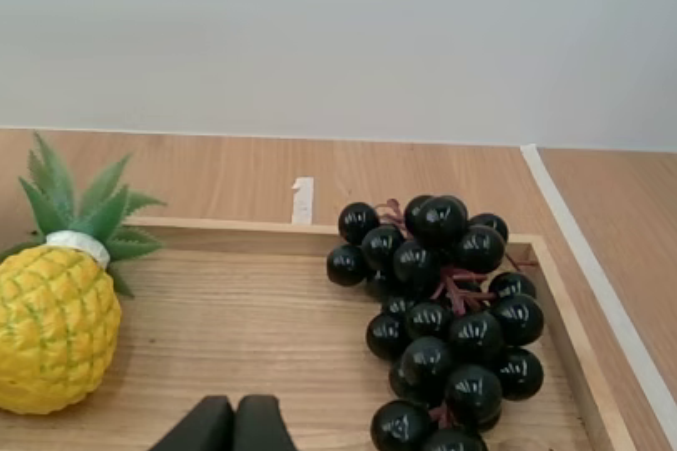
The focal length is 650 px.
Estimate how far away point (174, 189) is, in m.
0.421
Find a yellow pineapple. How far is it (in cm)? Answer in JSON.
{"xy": [30, 346], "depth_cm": 22.5}
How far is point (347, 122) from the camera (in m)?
0.476
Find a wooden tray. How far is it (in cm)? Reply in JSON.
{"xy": [237, 316], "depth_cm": 31.1}
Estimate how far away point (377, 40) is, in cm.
43.9
